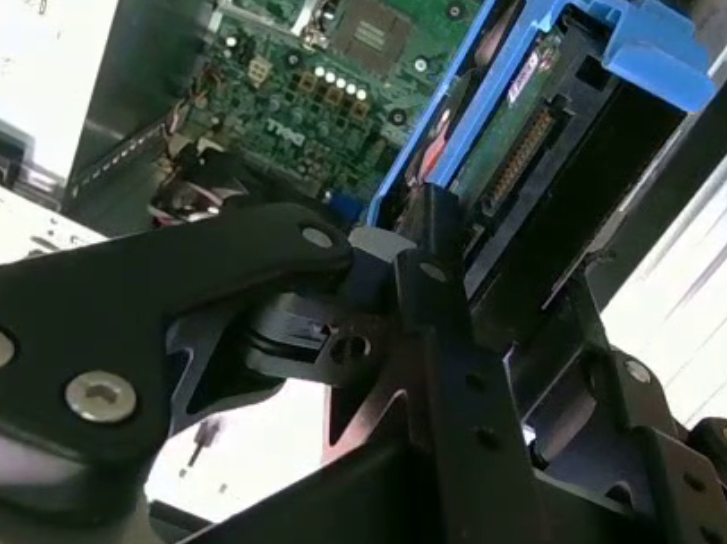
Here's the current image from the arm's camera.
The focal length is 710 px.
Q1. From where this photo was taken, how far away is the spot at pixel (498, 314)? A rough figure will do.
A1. It's about 14 centimetres away.

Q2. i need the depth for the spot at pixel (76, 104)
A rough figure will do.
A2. Roughly 34 centimetres.

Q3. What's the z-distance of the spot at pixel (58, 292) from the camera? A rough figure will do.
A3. Close to 8 centimetres.

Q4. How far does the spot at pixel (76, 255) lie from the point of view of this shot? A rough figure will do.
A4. The camera is 8 centimetres from the spot at pixel (76, 255).

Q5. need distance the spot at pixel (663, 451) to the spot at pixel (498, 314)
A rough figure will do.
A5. Approximately 5 centimetres.

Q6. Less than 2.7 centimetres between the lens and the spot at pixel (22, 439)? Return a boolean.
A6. False

